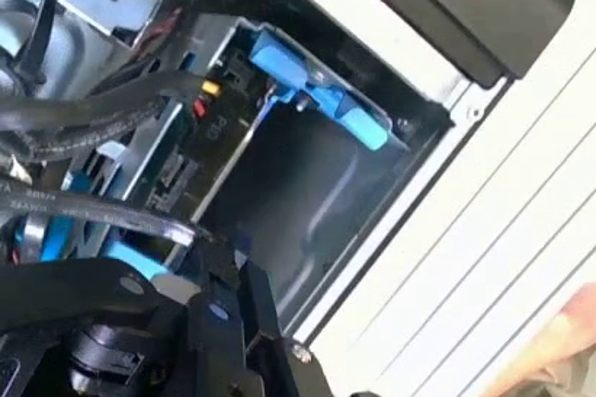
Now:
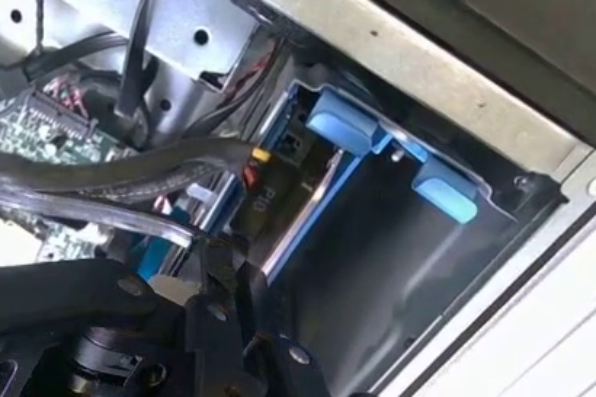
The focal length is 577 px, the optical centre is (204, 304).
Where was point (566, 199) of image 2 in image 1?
[453, 124]
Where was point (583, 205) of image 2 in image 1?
[464, 129]
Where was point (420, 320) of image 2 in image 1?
[332, 246]
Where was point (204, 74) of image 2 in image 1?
[116, 30]
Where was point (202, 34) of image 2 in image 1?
out of view
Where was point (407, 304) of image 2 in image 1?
[314, 239]
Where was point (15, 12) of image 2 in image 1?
out of view
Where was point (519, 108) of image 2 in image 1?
[423, 45]
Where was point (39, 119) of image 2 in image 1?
out of view
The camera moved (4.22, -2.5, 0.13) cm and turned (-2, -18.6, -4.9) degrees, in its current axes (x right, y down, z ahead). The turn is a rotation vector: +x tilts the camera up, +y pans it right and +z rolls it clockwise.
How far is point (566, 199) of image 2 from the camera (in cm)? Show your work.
In image 1: (453, 124)
Lens distortion: small
Corrected for the turn = (453, 124) rotated by (2, 18.6, 4.9) degrees = (749, 92)
Parallax in x = 749 - 566 = 183 px
Pixels from centre = 749 - 204 = 545 px
Depth = (focal length * move right - pixels from centre * move ahead) / parallax = (577 * 4.22 - 545 * 0.13) / 183 = (2434.94 - 70.85) / 183 = 2364.09 / 183 = 12.9 cm
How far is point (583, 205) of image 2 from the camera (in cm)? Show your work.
In image 1: (464, 129)
Lens distortion: small
Corrected for the turn = (464, 129) rotated by (2, 18.6, 4.9) degrees = (766, 98)
Parallax in x = 766 - 583 = 183 px
Pixels from centre = 766 - 204 = 562 px
Depth = (focal length * move right - pixels from centre * move ahead) / parallax = (577 * 4.22 - 562 * 0.13) / 183 = (2434.94 - 73.06) / 183 = 2361.88 / 183 = 12.9 cm
